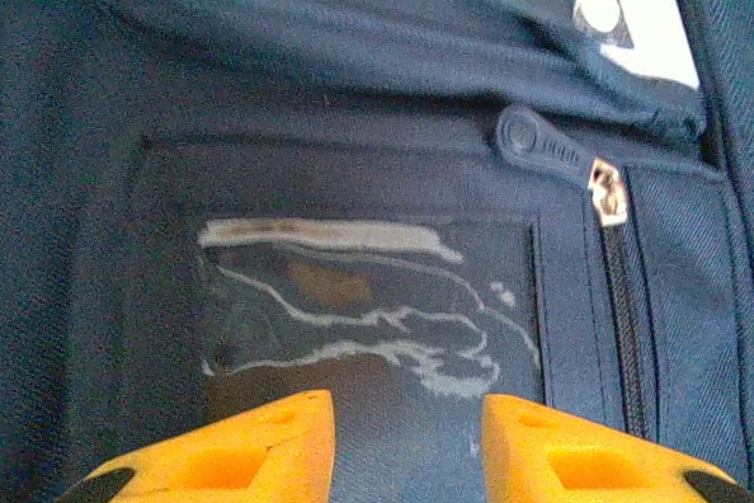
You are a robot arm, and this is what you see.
Which way should the zip near (x=531, y=144) slide to reach the nearer side edge of the photo, right or left?
[A] left
[B] right
=> B
Suppose a robot must pull the zip near (x=531, y=144), not push it, so it lines up with the image centre. Which side of the zip near (x=531, y=144) should the gripper hold, left or right?
[A] right
[B] left
=> B
